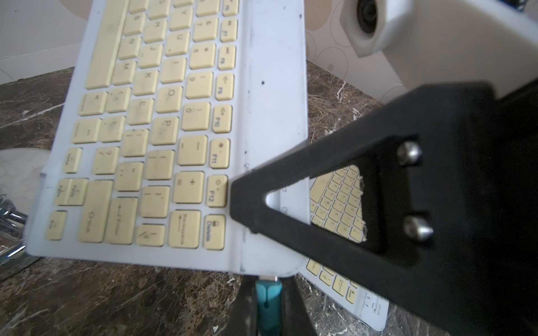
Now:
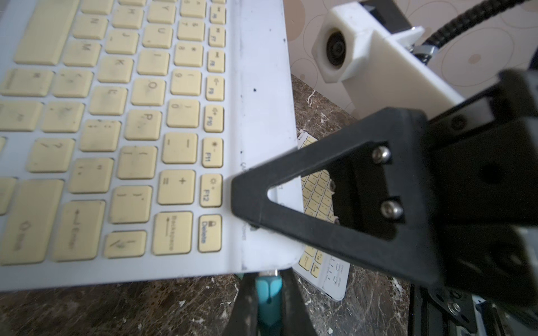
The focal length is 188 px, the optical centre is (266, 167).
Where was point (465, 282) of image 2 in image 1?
moved
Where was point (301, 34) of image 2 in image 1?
[328, 20]
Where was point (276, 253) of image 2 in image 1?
moved
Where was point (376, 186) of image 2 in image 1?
moved
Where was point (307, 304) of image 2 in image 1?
[342, 333]
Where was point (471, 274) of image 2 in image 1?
moved
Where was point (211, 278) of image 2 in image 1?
hidden
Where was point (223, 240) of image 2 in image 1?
moved
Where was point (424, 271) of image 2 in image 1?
moved
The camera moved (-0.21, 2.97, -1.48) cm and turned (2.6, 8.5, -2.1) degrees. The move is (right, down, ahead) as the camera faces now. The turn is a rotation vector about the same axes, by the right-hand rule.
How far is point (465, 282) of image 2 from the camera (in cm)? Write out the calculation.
Match in image 1: it moved, so can't triangulate
Estimated depth: about 6.3 cm
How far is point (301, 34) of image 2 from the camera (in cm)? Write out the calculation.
Match in image 1: (328, 20)
Lens distortion: small, but non-square pixels can throw off triangulation
Estimated depth: about 57.9 cm
